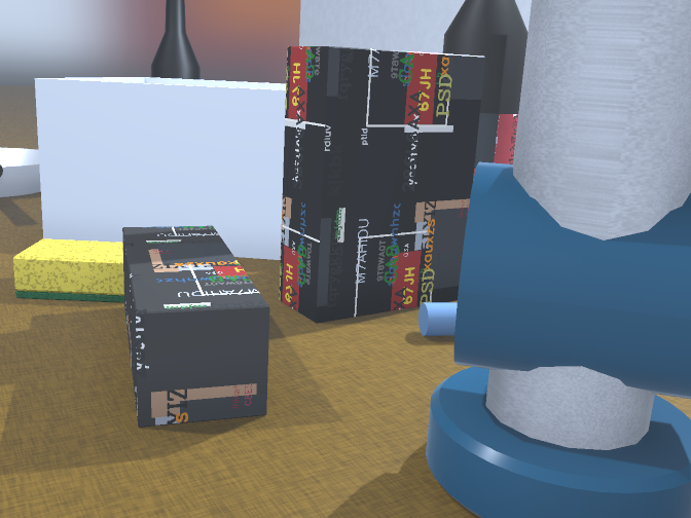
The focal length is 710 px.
the box near (x=375, y=178) camera range - 55.1 centimeters
the sponge near (x=71, y=270) observed depth - 56.5 centimeters
depth at the spot at pixel (x=576, y=488) - 29.4 centimeters
distance from camera to the spot at pixel (x=448, y=36) - 74.4 centimeters
camera range to the spot at pixel (x=377, y=176) - 55.2 centimeters
the spot at pixel (x=675, y=214) camera depth - 29.2 centimeters
sensor-to-spot at pixel (x=442, y=455) distance - 33.6 centimeters
deeper of the spot at pixel (x=157, y=101) and the spot at pixel (x=391, y=69) - the spot at pixel (x=157, y=101)
